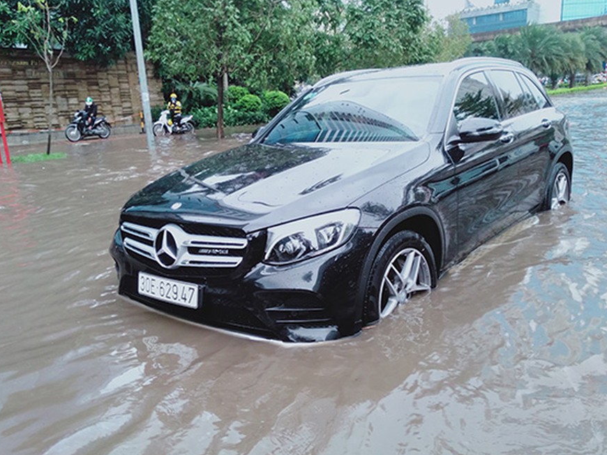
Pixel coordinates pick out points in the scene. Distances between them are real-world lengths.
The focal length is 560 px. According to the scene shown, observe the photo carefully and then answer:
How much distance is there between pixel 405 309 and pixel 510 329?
588 millimetres

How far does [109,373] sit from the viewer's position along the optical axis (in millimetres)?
2847

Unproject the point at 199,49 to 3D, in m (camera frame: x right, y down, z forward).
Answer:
(-2.95, -5.01, 15.96)

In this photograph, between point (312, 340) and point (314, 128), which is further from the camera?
point (314, 128)

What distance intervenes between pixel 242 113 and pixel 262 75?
21.7 feet

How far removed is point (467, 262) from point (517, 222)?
792mm

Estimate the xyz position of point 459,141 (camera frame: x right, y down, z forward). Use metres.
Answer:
(1.00, -0.55, 3.66)

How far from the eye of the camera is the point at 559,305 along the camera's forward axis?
351 cm

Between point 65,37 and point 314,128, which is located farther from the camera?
point 65,37

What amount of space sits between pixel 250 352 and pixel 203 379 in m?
0.31

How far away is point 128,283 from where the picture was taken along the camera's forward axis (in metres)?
3.30

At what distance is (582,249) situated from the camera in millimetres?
4566

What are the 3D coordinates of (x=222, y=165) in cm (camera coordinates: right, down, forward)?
(-52, -40, 363)

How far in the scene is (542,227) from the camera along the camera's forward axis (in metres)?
5.18

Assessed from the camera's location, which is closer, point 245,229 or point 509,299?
point 245,229

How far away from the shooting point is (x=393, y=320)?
3223mm

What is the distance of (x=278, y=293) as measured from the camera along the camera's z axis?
2.71 metres

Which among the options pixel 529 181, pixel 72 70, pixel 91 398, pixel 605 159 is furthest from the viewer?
pixel 72 70

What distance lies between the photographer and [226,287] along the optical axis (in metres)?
2.78

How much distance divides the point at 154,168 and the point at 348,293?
28.6 feet

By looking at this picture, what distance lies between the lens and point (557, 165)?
18.1 feet

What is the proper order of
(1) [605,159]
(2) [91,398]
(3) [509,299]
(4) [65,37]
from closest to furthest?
(2) [91,398], (3) [509,299], (1) [605,159], (4) [65,37]

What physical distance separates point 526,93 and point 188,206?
353cm
